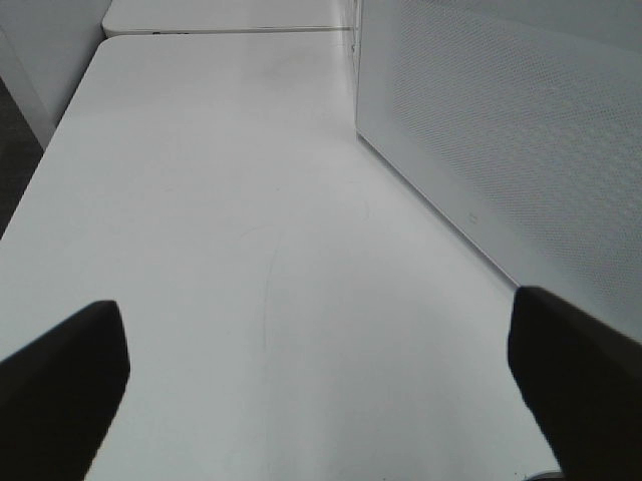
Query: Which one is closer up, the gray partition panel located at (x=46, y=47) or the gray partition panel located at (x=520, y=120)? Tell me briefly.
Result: The gray partition panel located at (x=520, y=120), it seems.
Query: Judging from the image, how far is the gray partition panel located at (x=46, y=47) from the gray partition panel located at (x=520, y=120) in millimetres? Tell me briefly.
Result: Roughly 520 millimeters in a straight line.
